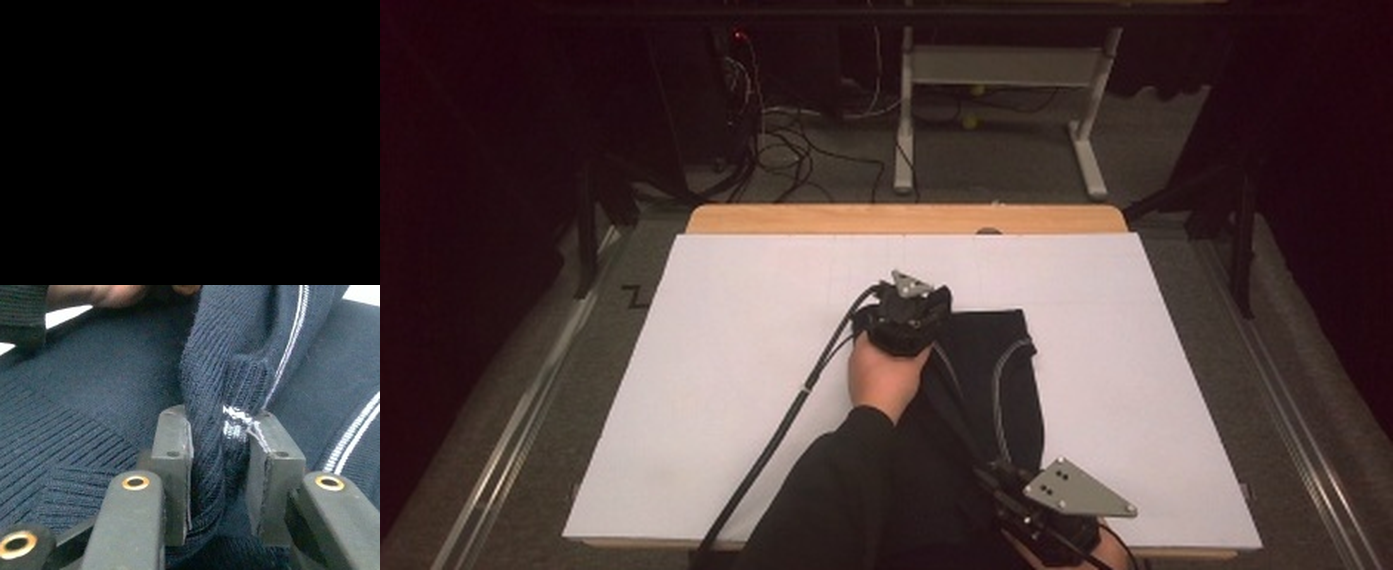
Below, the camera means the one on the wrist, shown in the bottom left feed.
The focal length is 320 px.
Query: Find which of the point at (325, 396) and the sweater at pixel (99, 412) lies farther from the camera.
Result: The point at (325, 396).
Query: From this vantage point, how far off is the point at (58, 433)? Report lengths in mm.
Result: 151 mm.
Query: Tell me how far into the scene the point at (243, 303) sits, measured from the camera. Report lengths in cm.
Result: 15.0 cm.
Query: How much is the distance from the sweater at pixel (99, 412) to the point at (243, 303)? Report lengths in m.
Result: 0.087 m.
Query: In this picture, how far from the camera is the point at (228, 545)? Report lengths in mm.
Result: 97 mm.
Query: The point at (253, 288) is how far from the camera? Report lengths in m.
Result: 0.163 m.
